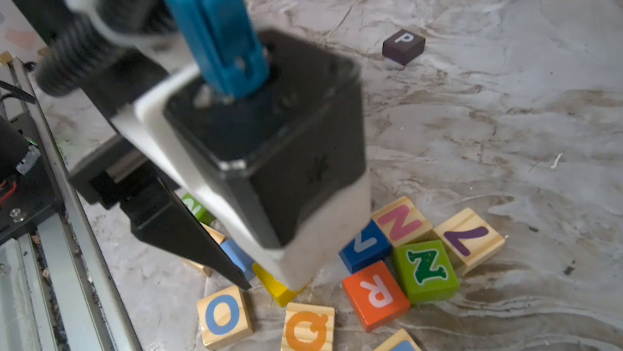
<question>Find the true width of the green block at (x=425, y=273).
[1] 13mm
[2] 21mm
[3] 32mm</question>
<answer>3</answer>
